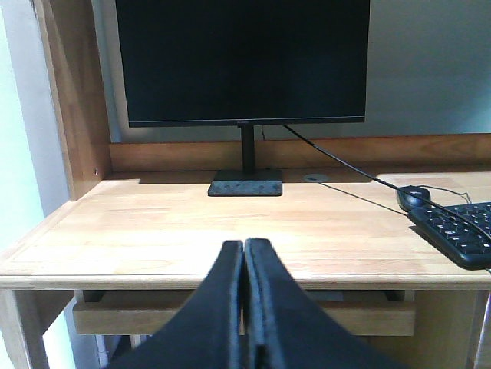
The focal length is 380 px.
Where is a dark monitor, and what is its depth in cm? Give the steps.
Location: (242, 62)
Edge pixels: (125, 98), (365, 98)
Apparent size = 365 - 125 = 240 px
True size: about 52.7 cm
Depth = focal length * true size / apparent size = 380 * 52.7 / 240 = 83.4 cm
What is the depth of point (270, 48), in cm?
81.2
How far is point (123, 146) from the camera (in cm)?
104.2
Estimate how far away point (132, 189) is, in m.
0.917
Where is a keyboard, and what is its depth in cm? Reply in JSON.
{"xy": [460, 231], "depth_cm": 59.5}
